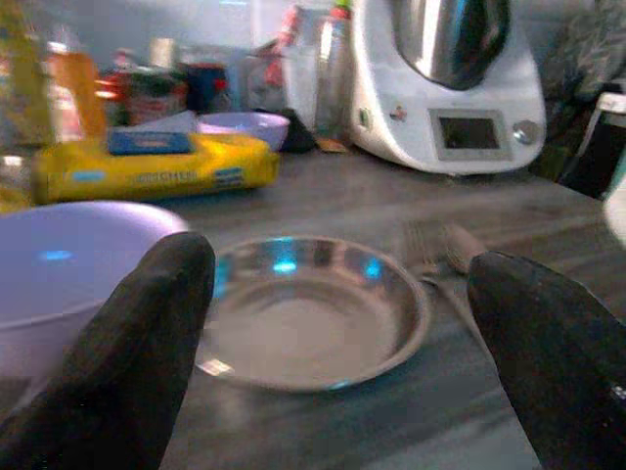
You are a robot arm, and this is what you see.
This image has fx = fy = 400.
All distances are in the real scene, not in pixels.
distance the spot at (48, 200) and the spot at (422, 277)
356 mm
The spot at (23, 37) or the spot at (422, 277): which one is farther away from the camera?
the spot at (23, 37)
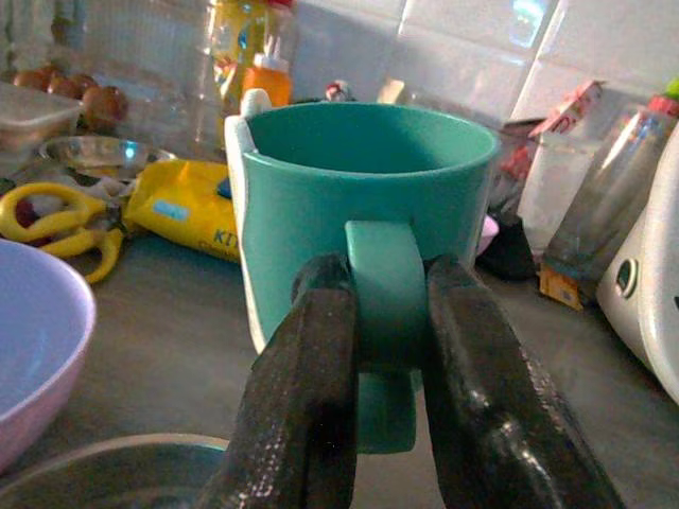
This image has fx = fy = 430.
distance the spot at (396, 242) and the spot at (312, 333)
34 mm
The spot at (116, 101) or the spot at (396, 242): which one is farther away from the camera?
the spot at (116, 101)
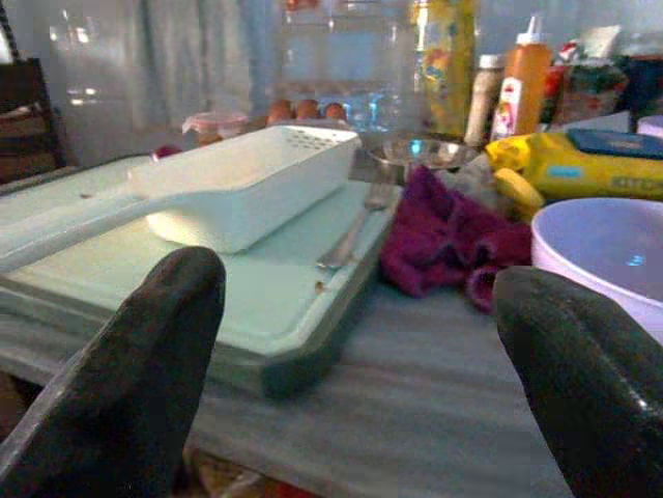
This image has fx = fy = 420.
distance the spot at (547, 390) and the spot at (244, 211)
233 mm
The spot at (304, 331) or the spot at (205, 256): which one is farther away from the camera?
the spot at (304, 331)
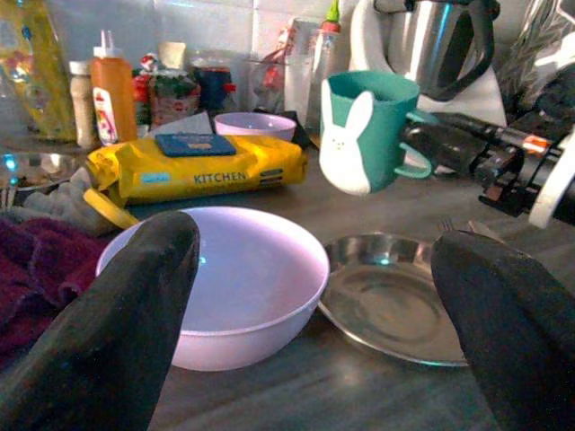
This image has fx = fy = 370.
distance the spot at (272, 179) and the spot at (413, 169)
208 mm
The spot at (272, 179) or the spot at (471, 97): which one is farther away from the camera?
the spot at (471, 97)
